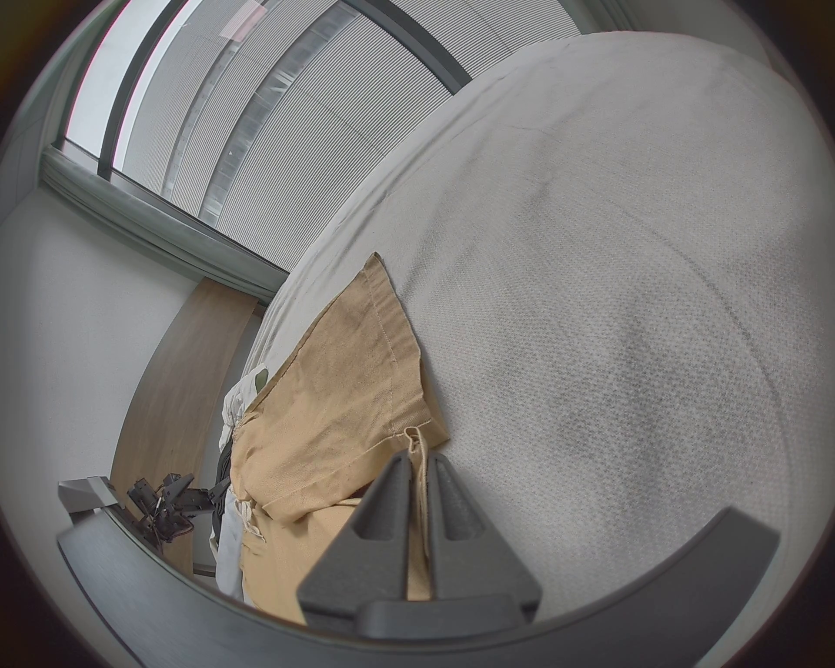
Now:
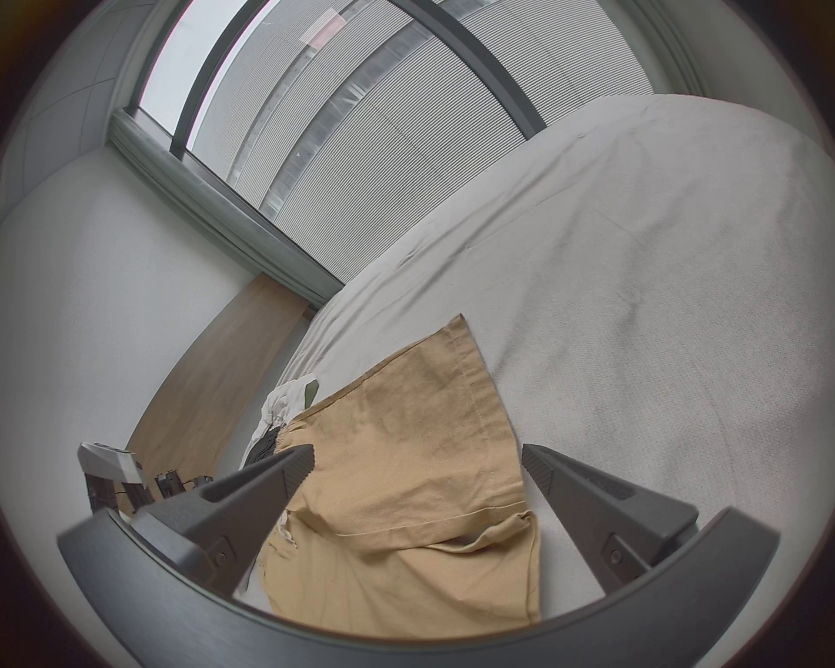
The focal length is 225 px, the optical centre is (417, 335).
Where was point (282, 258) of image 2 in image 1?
[222, 258]
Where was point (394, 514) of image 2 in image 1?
[305, 469]
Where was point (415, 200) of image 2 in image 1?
[348, 173]
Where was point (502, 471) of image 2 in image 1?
[400, 388]
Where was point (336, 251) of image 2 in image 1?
[276, 240]
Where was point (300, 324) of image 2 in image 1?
[252, 322]
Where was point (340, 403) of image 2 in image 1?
[282, 381]
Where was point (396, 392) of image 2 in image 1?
[322, 348]
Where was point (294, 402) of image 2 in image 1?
[248, 396]
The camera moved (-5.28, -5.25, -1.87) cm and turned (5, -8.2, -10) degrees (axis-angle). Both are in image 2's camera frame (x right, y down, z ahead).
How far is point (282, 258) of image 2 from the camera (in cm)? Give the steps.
Match in image 1: (222, 258)
Lens distortion: too large to triangulate
Estimated depth ≈ 117.8 cm
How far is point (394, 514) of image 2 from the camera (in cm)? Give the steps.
Match in image 1: (305, 469)
Lens distortion: too large to triangulate
Estimated depth ≈ 14.6 cm
